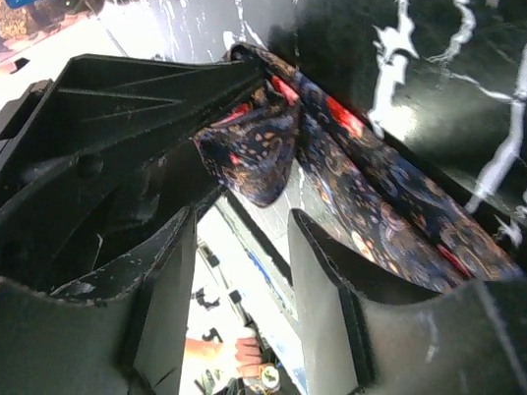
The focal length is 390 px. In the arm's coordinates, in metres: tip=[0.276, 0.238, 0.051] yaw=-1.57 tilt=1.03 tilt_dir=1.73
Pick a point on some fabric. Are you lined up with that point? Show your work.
Fabric: at (403, 223)
Where the gripper would land if lowered straight down: (320, 169)
Error right in the image ≈ 0.039 m
Error up in the image ≈ 0.017 m (measured in the arm's xy plane; from this camera angle, the point appears below the landing spot)
Image right, in the arm's axes = (cos(yaw), sin(yaw)) = (cos(-1.57), sin(-1.57)) = (0.001, -1.000)
Image up, in the arm's axes = (-sin(yaw), cos(yaw)) = (1.000, 0.001)
Move = error right × image right + error up × image up = 0.039 × (0.001, -1.000) + 0.017 × (1.000, 0.001) = (0.017, -0.039) m
Goal = tip + move = (0.276, 0.238) + (0.017, -0.039) = (0.293, 0.199) m
Distance to move = √(0.017² + (-0.039)²) = 0.043 m
Lined up (within 0.02 m)? 0.043 ≥ 0.02, so no
